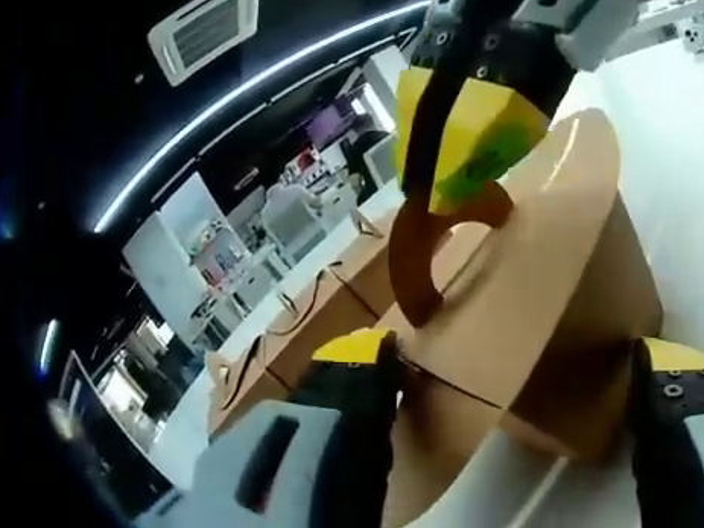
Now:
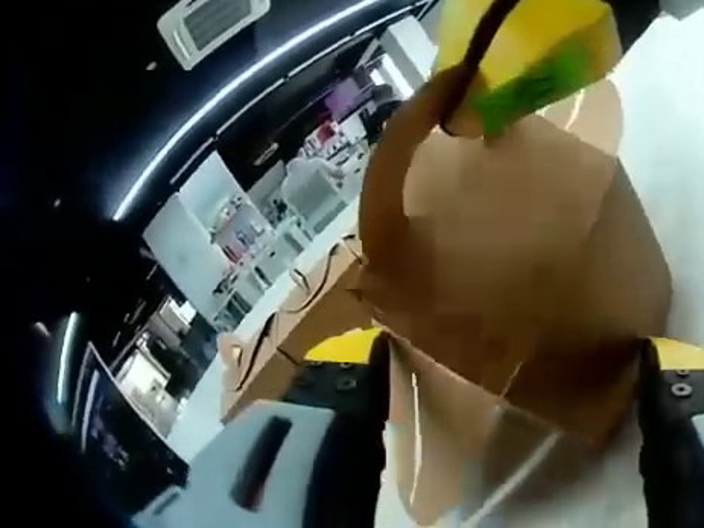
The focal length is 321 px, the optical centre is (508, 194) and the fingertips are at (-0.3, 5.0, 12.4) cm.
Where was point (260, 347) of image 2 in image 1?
[248, 367]
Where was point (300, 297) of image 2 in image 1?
[288, 320]
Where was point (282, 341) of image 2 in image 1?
[270, 362]
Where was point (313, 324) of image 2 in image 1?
[302, 346]
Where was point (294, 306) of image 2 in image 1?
[282, 328]
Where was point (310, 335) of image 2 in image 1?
[299, 357]
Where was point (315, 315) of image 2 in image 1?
[303, 337]
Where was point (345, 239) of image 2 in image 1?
[331, 266]
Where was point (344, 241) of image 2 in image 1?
[329, 267]
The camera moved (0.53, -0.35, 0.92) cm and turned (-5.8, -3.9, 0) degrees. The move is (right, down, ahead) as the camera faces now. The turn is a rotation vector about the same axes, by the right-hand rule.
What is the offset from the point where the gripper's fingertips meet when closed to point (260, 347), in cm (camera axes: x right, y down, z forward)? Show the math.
Same point in image 1: (248, 367)
Lens distortion: too large to triangulate
Depth by eye ≈ 17.6 cm
Right of the camera ≈ -19.6 cm
Down from the camera ≈ 12.1 cm
From the fingertips = (right, down, depth) − fingertips = (-19.6, 12.1, 17.6) − (-0.3, 5.0, 12.4) = (-19.3, 7.1, 5.2) cm
Between the fingers? no
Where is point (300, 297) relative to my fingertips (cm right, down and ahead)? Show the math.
Same point in image 1: (288, 320)
Lens distortion: too large to triangulate
Depth by eye ≈ 20.7 cm
Right of the camera ≈ -16.5 cm
Down from the camera ≈ 8.1 cm
From the fingertips = (right, down, depth) − fingertips = (-16.5, 8.1, 20.7) − (-0.3, 5.0, 12.4) = (-16.2, 3.1, 8.3) cm
Between the fingers? no
